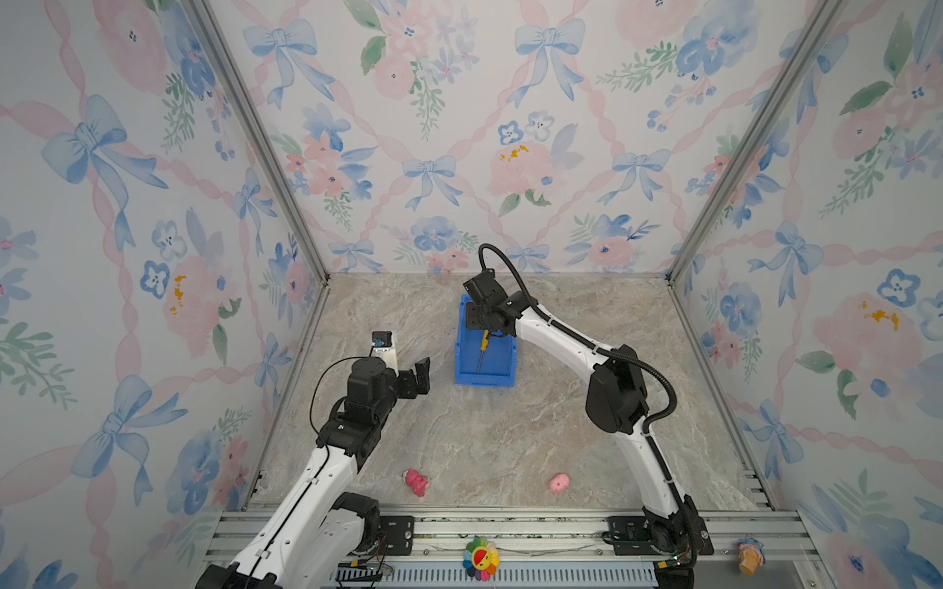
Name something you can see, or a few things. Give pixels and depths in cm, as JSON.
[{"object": "aluminium rail frame", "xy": [420, 549], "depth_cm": 74.5}, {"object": "dark pink toy", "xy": [418, 483], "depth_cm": 79.0}]
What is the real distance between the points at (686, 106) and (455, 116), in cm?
53.9
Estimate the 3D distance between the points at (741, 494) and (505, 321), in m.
0.665
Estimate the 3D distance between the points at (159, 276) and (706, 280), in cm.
131.5
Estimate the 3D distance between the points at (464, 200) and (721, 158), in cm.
67.6
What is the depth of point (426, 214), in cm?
108.0
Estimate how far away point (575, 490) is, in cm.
81.6
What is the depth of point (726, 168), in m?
0.957
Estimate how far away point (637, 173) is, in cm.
98.0
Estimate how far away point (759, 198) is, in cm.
89.2
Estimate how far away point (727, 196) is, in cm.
99.1
